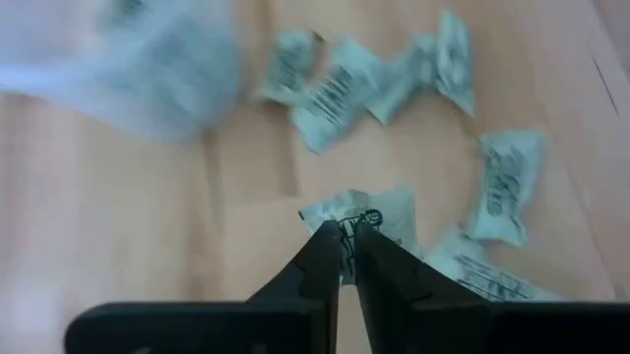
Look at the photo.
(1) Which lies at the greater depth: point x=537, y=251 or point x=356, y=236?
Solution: Of point x=537, y=251 and point x=356, y=236, the one with the larger depth is point x=537, y=251.
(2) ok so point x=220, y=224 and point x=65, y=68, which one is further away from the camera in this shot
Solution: Of point x=220, y=224 and point x=65, y=68, the one farther from the camera is point x=220, y=224.
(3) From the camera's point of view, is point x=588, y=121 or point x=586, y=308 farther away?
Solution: Of the two, point x=586, y=308 and point x=588, y=121, the farther is point x=588, y=121.
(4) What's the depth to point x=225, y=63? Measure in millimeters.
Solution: Along the camera's viewing axis, point x=225, y=63 is 147 mm out.
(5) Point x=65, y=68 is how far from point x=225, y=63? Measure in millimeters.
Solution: Straight-line distance, point x=225, y=63 to point x=65, y=68: 63 mm.
